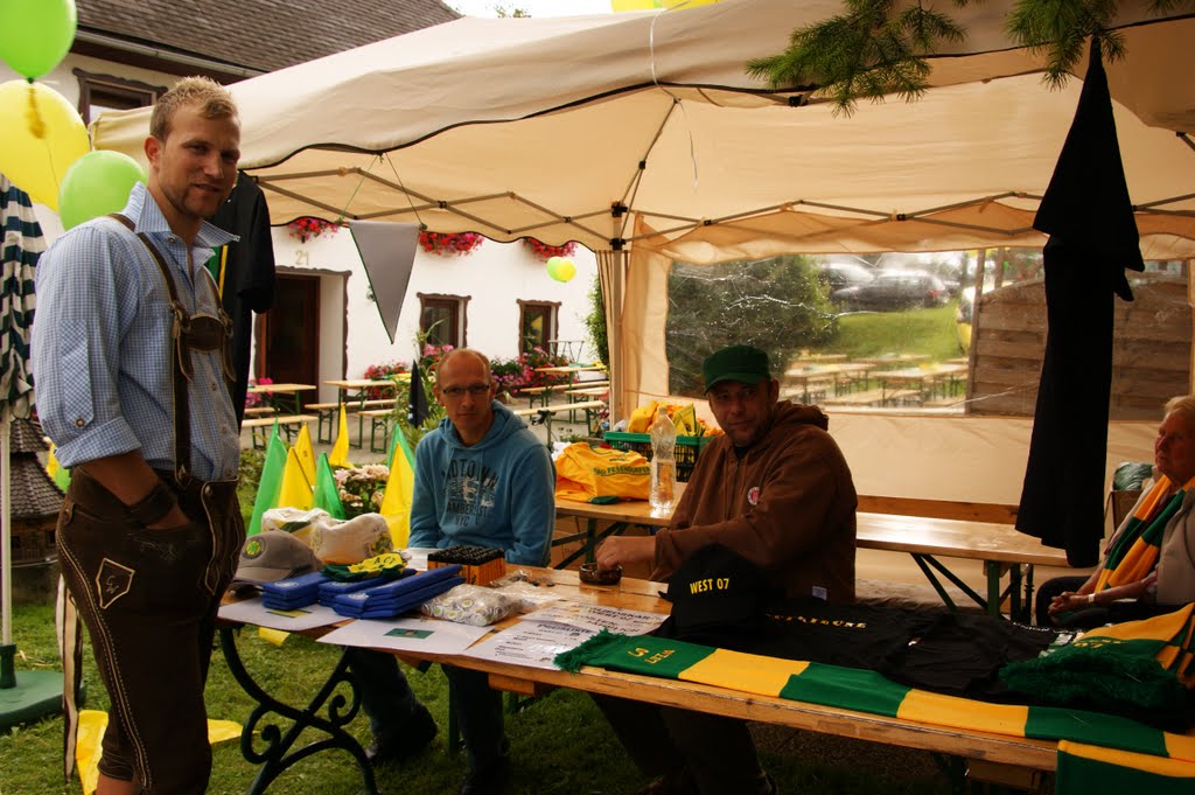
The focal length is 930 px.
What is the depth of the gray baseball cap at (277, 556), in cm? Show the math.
Opposite edges: (234, 579), (319, 562)
True span ≈ 26.9 cm
Span in the image = √((319 − 234)² + (579 − 562)²) = 87 px
Distance from the camera = focal length × true span / span in the image = 930 × 26.9 / 87 = 287.6 cm
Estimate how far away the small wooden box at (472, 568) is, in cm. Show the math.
Opposite edges: (426, 560), (505, 570)
True span ≈ 25.3 cm
Span in the image = √((505 − 426)² + (570 − 560)²) = 80 px
Distance from the camera = focal length × true span / span in the image = 930 × 25.3 / 80 = 294.1 cm
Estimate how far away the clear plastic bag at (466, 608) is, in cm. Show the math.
Opposite edges: (430, 599), (520, 612)
True span ≈ 25.7 cm
Span in the image = √((520 − 430)² + (612 − 599)²) = 91 px
Distance from the camera = focal length × true span / span in the image = 930 × 25.7 / 91 = 262.6 cm
